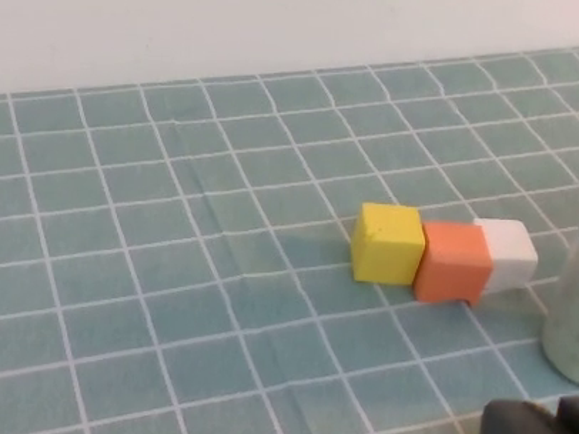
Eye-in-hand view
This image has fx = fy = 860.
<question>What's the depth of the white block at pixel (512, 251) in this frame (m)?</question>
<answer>0.528 metres.</answer>
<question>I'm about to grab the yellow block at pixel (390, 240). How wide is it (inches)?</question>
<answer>1.7 inches.</answer>
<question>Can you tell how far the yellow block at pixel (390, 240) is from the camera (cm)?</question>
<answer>51.2 centimetres.</answer>
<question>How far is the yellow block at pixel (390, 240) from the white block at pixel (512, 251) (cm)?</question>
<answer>7.9 centimetres.</answer>
